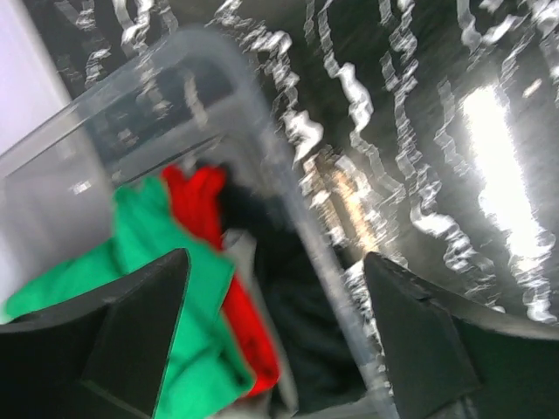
the red t-shirt located at (210,209) z-depth: 29.7 centimeters
point (65,256) depth: 37.0 centimeters
closer: the green t-shirt located at (201,332) or point (55,97): the green t-shirt located at (201,332)
measured depth of point (396,248): 31.2 centimeters
point (29,262) or point (461,66) in front: point (461,66)
